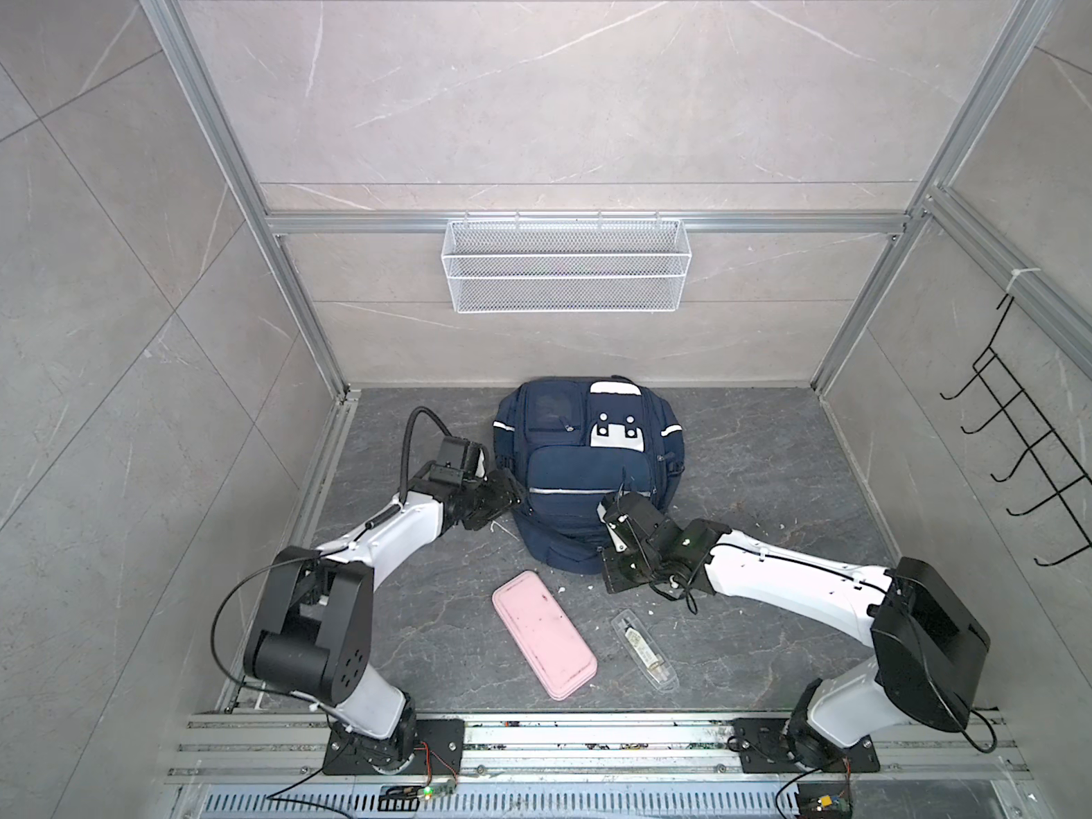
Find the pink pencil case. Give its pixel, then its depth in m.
(560, 656), 0.809 m
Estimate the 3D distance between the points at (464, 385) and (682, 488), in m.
0.576
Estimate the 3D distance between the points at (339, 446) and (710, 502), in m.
0.820
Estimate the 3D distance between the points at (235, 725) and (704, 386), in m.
1.123
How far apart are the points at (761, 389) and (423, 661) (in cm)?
95.6
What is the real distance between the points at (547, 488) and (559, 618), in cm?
23.7
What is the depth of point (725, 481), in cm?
106.3
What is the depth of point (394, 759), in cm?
67.8
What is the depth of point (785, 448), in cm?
112.2
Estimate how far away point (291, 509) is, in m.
1.072
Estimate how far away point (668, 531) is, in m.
0.665
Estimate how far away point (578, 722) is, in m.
0.782
